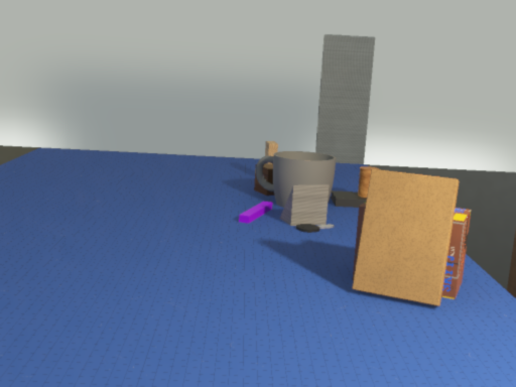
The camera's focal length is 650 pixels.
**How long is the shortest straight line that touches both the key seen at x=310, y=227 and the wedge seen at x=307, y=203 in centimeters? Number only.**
0.5

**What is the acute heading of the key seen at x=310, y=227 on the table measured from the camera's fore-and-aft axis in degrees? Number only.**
62

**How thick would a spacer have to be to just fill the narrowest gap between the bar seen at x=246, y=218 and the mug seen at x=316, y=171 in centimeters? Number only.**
1.7

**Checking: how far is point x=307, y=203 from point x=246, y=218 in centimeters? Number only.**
7.5

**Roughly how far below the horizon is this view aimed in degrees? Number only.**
12

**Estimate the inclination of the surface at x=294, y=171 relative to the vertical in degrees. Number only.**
2

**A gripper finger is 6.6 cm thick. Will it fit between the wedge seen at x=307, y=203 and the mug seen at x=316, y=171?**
no

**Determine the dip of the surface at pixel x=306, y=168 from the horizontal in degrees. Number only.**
89

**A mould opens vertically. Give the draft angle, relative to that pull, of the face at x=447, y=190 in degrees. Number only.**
17

